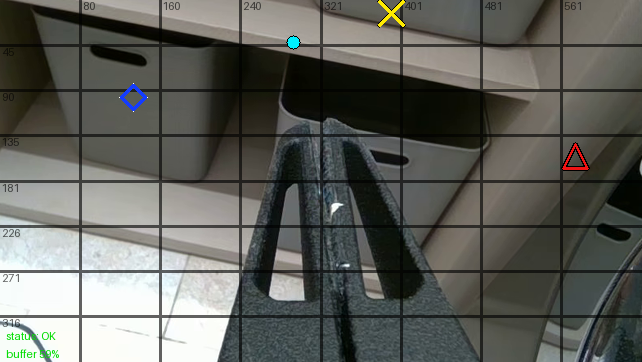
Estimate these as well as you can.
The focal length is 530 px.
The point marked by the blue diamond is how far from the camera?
About 72.7cm.
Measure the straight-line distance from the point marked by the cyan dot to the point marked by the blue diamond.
About 31.7cm.
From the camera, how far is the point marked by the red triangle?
About 53.4cm.
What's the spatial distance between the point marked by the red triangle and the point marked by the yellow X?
About 23.3cm.
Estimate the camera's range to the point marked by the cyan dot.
About 52.5cm.
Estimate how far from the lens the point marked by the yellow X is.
About 54.5cm.
